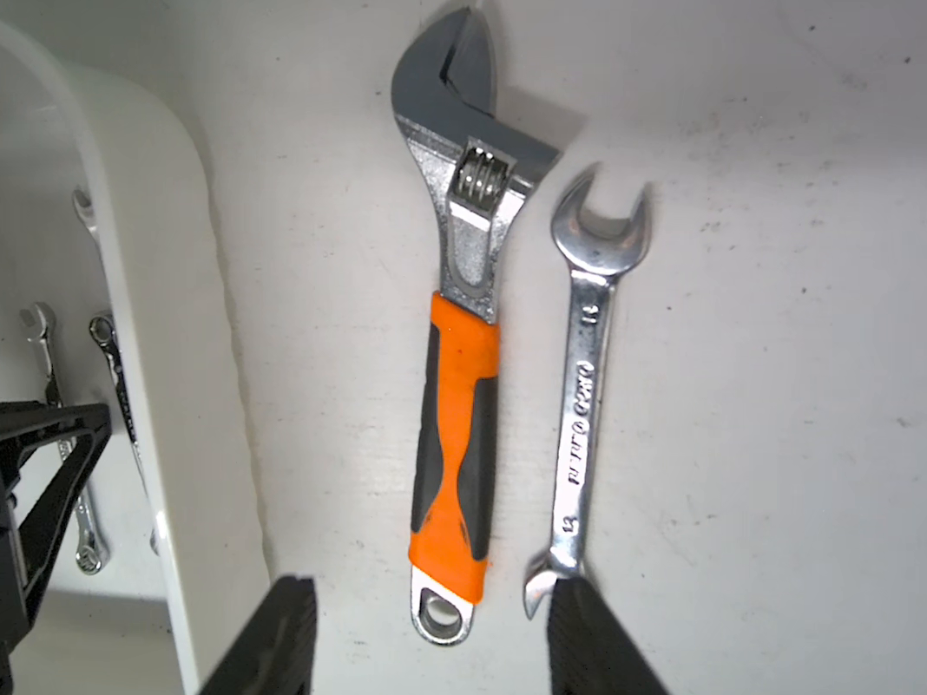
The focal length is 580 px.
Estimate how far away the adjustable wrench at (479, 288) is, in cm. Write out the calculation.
Actual size ≈ 15.9 cm
Edges: (469, 8), (489, 539)
Size in the image = √((489 - 469)² + (539 - 8)²) = 531 px
Distance from the camera = focal length × actual size / size in the image = 580 × 15.9 / 531 = 17.4 cm
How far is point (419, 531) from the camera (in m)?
0.201
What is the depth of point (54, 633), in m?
0.257
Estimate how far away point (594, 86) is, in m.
0.175
